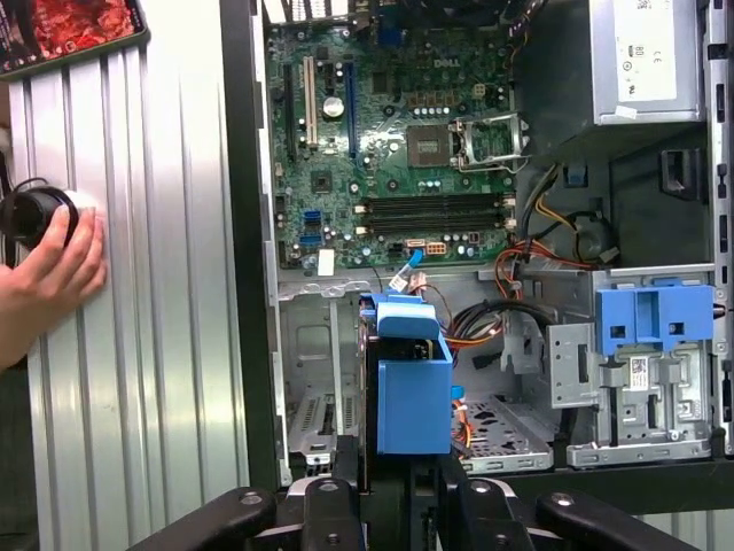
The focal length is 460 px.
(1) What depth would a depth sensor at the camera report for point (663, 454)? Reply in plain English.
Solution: From where the picture was taken, point (663, 454) is about 0.321 meters away.
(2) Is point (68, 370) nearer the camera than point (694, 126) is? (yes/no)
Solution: No
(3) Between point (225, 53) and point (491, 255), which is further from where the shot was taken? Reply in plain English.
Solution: Between point (491, 255) and point (225, 53), the one lying at greater depth is point (491, 255).
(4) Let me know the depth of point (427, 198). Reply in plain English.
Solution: The depth at point (427, 198) is 0.455 meters.
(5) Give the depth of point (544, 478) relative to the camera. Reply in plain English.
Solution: The range from the camera to point (544, 478) is 0.315 meters.
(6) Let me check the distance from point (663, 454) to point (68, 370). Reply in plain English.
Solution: The distance from point (663, 454) to point (68, 370) is 0.547 meters.
